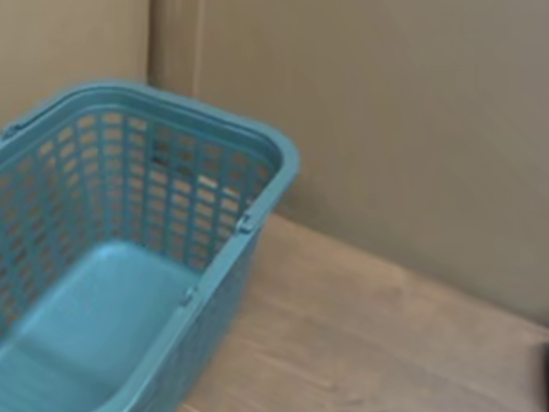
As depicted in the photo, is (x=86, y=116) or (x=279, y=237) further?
(x=279, y=237)

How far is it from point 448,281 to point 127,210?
50.0cm

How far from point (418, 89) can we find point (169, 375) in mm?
491

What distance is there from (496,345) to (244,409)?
37.0cm

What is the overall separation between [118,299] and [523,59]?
0.579 metres

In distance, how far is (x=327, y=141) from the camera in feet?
2.897

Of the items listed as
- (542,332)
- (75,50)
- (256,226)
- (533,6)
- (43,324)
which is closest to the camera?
(256,226)

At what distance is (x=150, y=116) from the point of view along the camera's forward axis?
2.313 feet

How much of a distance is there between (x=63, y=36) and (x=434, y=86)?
0.491 m

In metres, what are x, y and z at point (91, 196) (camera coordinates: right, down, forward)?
(-0.250, -0.013, 0.765)

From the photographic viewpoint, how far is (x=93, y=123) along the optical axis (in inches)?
27.75

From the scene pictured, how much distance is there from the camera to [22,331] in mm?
695

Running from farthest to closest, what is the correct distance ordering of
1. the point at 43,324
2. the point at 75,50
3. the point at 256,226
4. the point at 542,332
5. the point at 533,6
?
the point at 542,332 > the point at 75,50 > the point at 43,324 > the point at 533,6 > the point at 256,226

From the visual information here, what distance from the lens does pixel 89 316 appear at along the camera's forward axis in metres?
0.730

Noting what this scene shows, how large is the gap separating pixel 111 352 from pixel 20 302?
0.426 ft

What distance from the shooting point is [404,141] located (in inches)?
32.44

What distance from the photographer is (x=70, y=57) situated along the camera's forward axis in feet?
2.527

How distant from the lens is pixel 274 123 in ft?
2.993

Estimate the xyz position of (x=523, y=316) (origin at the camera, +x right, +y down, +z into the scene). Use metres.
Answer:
(0.359, 0.161, 0.888)

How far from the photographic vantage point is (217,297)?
54.0cm

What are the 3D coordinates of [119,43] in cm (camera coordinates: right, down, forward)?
(-24.2, -25.5, 87.5)

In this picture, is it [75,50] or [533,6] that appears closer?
[533,6]

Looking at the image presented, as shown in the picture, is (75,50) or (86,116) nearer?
(86,116)
